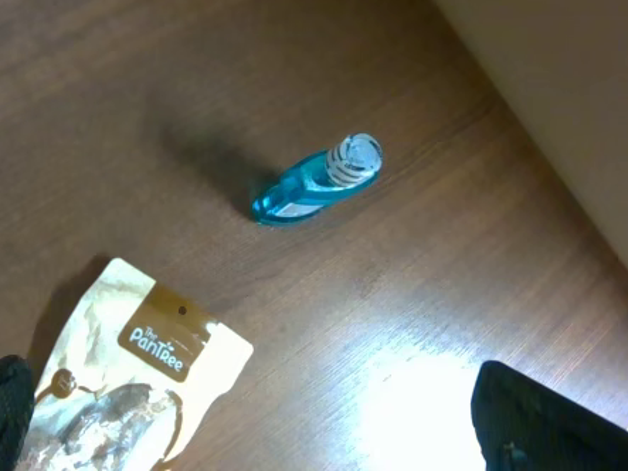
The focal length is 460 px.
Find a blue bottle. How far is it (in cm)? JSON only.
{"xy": [335, 172], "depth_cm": 32.9}
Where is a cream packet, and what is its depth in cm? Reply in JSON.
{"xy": [146, 359], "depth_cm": 38.7}
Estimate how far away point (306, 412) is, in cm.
44.4
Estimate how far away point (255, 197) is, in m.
0.48
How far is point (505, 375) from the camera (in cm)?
8.5
